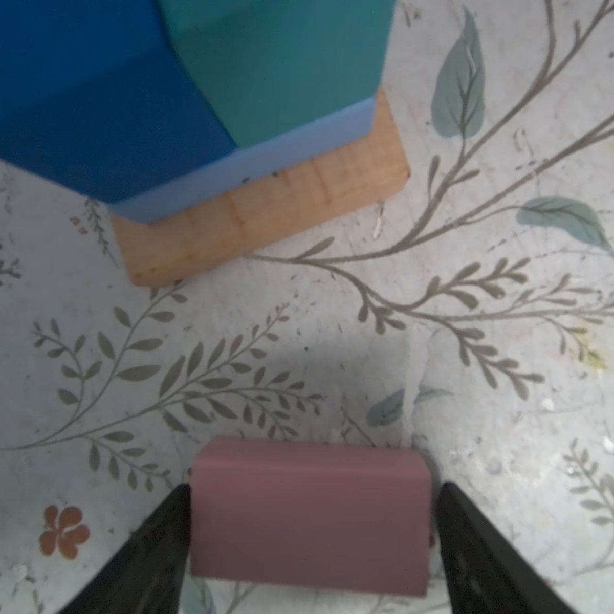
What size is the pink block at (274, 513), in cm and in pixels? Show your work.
True span ≈ 6.0 cm
Opposite edges: (191, 508), (430, 524)
Span in the image = √((430 - 191)² + (524 - 508)²) = 240 px
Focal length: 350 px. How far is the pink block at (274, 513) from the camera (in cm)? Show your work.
Distance = focal length · true span / span in the image = 350 · 6.0 / 240 = 8.8 cm
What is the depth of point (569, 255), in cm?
9.4
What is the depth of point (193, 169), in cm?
7.0
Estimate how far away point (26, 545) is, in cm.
10.8
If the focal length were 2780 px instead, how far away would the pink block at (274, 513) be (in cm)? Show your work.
Distance = focal length · true span / span in the image = 2780 · 6.0 / 240 = 69.5 cm
